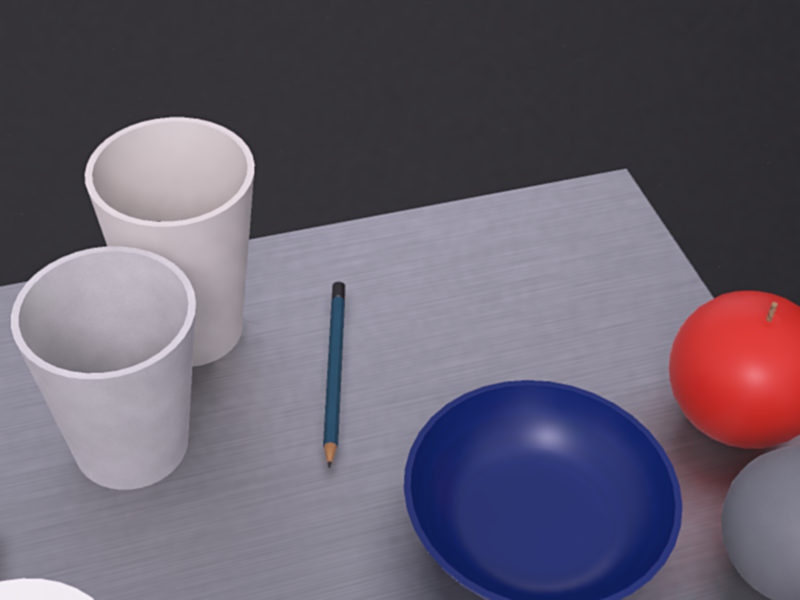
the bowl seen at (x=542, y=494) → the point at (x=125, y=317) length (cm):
20.5
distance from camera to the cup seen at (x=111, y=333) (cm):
55.1
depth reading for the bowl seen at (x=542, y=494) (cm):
54.9
